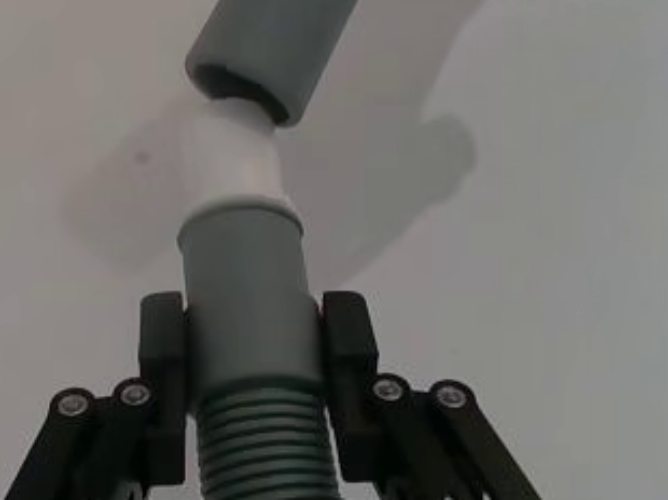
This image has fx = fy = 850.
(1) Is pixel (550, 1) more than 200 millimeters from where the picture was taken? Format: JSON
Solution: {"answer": true}
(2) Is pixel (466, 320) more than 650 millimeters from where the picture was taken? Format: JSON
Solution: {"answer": false}
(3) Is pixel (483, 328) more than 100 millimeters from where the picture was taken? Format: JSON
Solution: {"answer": true}
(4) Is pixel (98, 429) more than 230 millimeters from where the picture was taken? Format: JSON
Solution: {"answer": false}
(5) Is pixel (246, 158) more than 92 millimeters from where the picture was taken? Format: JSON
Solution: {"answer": true}
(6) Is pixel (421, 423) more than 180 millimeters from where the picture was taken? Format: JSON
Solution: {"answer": false}
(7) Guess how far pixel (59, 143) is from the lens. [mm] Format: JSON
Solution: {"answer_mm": 336}
